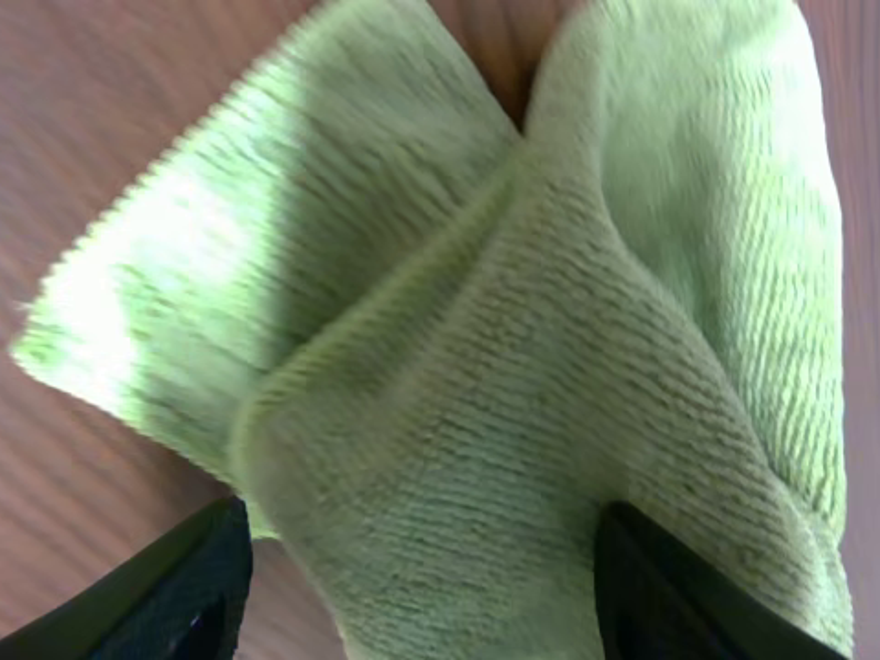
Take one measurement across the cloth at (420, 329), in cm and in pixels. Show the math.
Real size ≈ 15.7 cm
Opposite edges: (26, 329), (840, 329)
Apparent size = 840 - 26 = 814 px
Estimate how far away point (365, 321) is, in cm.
11.4
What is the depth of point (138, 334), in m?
0.109
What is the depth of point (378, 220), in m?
0.120
